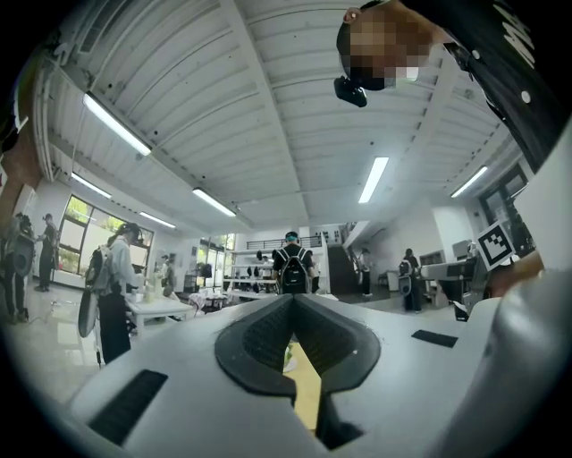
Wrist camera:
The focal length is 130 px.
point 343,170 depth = 2262 mm.
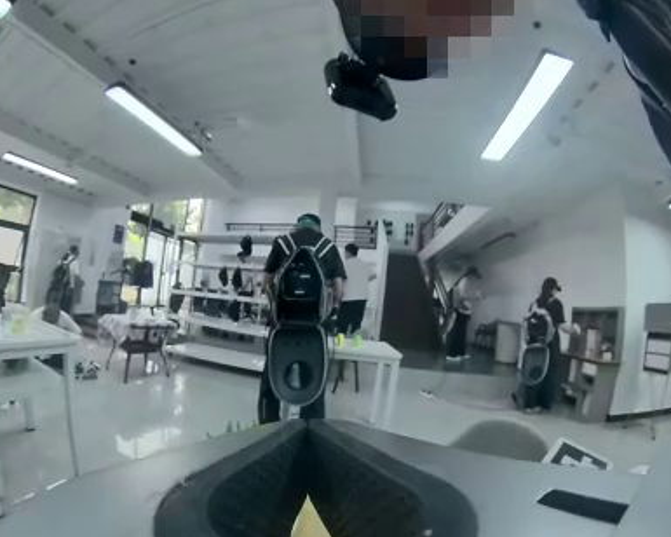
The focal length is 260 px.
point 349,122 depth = 2266 mm.
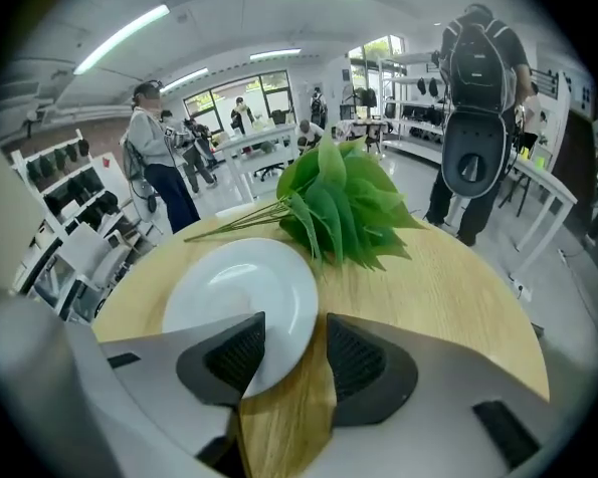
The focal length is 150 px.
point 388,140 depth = 2687 mm.
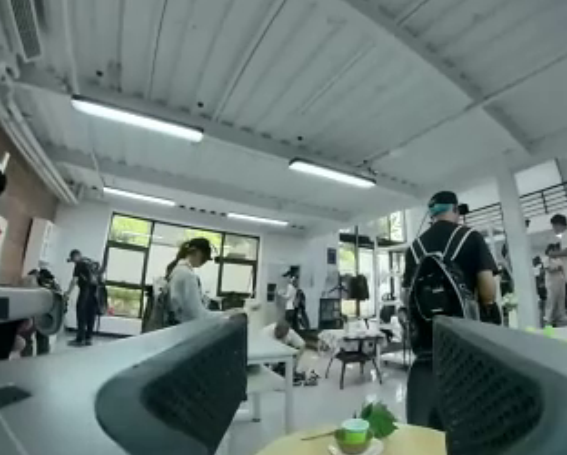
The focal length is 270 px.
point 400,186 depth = 3977 mm.
